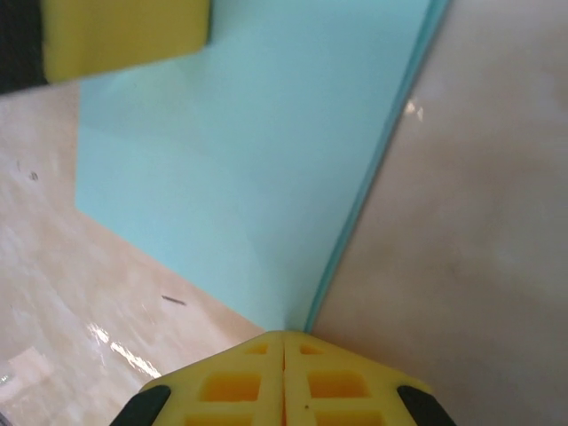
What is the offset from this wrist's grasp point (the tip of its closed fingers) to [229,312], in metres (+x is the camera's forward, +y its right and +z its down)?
(0.004, -0.016, -0.009)

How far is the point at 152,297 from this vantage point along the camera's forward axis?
0.112 meters

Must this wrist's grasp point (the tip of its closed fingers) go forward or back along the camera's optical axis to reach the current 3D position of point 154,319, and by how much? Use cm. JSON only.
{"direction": "forward", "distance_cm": 2.1}

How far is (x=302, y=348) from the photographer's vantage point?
8.0 cm

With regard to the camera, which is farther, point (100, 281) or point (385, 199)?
point (100, 281)

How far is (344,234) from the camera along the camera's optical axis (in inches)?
2.97

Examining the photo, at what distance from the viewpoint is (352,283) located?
0.254 feet

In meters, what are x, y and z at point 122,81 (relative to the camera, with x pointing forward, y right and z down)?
(0.095, -0.044, -0.037)

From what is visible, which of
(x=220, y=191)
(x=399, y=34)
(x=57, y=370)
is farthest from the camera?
(x=57, y=370)

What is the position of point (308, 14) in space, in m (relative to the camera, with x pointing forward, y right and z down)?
(0.068, 0.005, -0.040)

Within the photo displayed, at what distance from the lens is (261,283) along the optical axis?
0.292ft

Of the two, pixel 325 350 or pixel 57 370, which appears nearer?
pixel 325 350

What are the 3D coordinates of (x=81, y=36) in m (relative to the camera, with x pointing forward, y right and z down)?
(0.048, -0.028, -0.025)

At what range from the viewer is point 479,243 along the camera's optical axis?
63mm

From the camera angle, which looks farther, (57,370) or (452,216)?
(57,370)

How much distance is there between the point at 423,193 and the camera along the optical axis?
66 millimetres

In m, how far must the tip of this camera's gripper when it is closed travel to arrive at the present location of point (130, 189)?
0.065

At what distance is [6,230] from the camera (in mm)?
148

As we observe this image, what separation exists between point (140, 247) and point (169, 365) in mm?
41

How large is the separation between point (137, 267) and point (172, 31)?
0.244 ft

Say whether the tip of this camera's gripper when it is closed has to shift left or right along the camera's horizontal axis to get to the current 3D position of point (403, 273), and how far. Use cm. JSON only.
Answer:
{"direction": "right", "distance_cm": 2.4}

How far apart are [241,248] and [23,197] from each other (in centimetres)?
10.4

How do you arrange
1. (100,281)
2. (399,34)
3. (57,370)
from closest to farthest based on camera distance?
(399,34)
(100,281)
(57,370)

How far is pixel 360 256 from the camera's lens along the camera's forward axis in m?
0.075

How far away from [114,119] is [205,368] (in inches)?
2.92

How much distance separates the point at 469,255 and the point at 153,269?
8.8 centimetres
